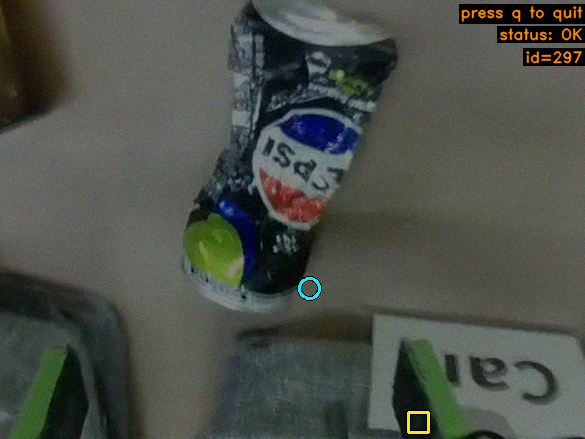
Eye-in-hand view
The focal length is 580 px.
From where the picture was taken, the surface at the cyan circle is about 11.5in away.
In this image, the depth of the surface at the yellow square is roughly 5.0in.
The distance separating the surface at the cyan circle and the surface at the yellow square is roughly 6.5in.
